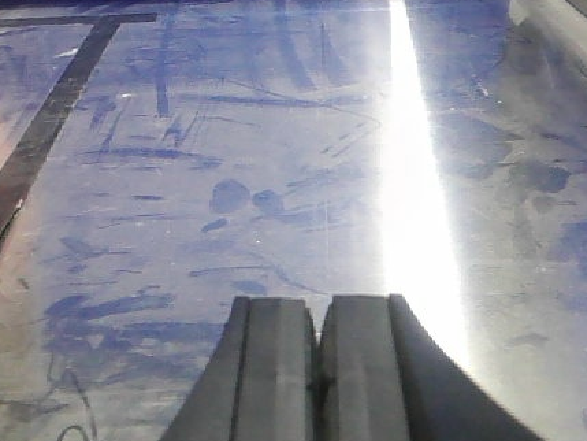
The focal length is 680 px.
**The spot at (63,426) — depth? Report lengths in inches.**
The camera is 7.3 inches from the spot at (63,426).

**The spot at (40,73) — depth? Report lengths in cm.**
Somewhere near 38.8 centimetres.

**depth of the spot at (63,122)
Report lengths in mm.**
Depth: 337 millimetres.

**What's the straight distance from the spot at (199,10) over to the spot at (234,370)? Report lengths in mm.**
Straight line: 413 millimetres.

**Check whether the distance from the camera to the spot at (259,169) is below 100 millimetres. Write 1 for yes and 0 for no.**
0

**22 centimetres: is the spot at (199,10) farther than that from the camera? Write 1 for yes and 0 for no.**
1

